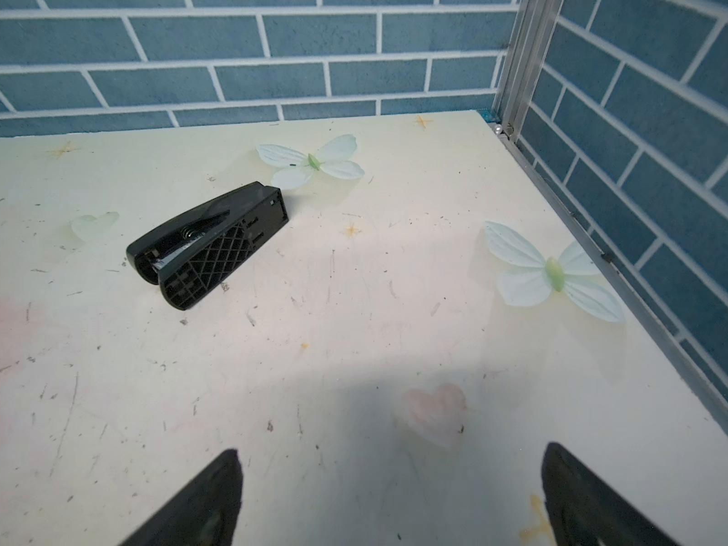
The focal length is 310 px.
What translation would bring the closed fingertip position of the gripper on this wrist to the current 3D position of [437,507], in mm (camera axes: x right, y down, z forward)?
(29, 50, 46)

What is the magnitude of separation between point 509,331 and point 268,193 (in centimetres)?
19.2

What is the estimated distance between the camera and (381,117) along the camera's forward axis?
0.403m

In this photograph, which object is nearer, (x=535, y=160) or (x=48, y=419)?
(x=48, y=419)

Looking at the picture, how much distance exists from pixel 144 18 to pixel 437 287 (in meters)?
0.373

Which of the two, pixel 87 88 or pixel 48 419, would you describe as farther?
pixel 87 88

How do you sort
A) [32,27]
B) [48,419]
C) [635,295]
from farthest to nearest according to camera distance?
[32,27] > [635,295] > [48,419]

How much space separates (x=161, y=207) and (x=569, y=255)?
0.350 m

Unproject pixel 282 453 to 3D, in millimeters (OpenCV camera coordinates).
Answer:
(-40, 85, 155)

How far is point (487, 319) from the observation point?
0.663ft

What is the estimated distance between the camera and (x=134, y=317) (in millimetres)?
209

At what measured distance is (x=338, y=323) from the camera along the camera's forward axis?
0.659 feet

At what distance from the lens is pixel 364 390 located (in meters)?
0.174

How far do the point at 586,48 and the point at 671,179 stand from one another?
6.20 inches

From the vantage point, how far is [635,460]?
148 mm

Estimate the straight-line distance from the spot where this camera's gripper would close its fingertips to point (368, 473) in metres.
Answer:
0.068

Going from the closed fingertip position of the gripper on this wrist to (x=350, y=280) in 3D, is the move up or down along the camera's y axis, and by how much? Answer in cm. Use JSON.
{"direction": "up", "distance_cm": 4.7}

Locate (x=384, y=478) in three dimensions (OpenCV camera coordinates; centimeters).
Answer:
(1.1, 9.4, 14.7)

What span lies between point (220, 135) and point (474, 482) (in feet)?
1.312

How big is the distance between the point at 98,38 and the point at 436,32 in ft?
1.148

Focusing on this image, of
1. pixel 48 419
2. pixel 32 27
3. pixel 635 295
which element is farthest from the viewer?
pixel 32 27

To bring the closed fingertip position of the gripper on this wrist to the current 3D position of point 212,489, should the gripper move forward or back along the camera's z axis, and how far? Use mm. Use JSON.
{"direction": "back", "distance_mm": 18}

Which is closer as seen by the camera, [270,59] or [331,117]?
[270,59]

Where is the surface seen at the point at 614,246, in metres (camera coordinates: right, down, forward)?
(0.244, -0.024, 0.283)

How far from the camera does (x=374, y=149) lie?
0.349 m

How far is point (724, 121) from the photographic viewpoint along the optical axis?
19.3 cm

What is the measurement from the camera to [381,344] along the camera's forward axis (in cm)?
19.1
